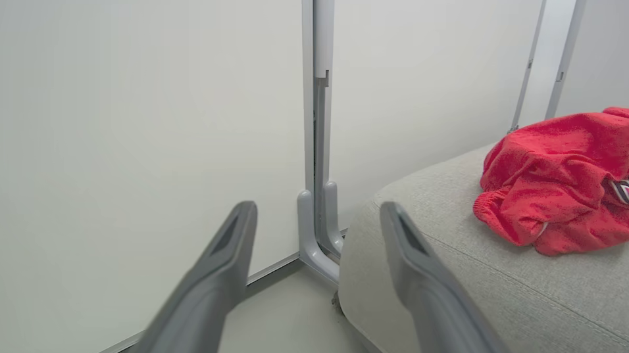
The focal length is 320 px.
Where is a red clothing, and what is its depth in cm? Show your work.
Position in the image: (587, 173)
Opposite edges: (572, 115), (596, 248)
Size in the image = √((596 − 572)² + (248 − 115)²) = 135 px
Real size ≈ 15.0 cm
Depth = focal length × real size / size in the image = 320 × 15.0 / 135 = 35.6 cm
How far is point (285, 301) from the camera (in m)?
0.786
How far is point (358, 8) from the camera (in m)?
0.690
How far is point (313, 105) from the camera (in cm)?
70.3
